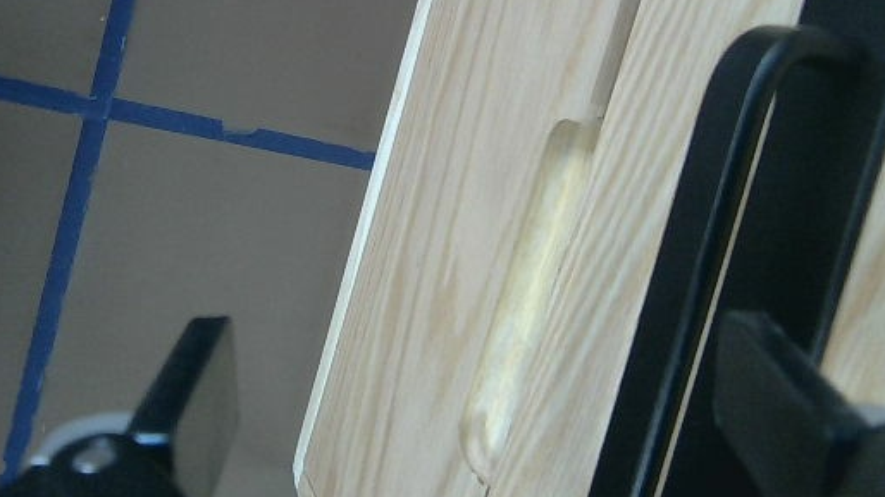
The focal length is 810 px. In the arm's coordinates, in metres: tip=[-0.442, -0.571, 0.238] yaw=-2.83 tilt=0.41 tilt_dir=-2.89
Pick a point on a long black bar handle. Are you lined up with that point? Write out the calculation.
Long black bar handle: pixel (696, 300)
Where the gripper would land: (244, 120)
Error right in the image ≈ 0.044 m
Error up in the image ≈ 0.005 m, after correcting for the viewing angle (in raw pixels, the point is below the landing spot)
Image right, in the arm's axes = (cos(yaw), sin(yaw)) = (cos(-2.83), sin(-2.83)) = (-0.952, -0.307)
Image up, in the arm's axes = (-sin(yaw), cos(yaw)) = (0.307, -0.952)
Move = error right * image right + error up * image up = 0.044 * (-0.952, -0.307) + 0.005 * (0.307, -0.952) = (-0.040, -0.018) m
Goal = tip + move = (-0.442, -0.571) + (-0.040, -0.018) = (-0.482, -0.589) m
Length of the move = sqrt((-0.040)^2 + (-0.018)^2) = 0.044 m
Lined up (within 0.02 m)? 0.044 >= 0.02, so no
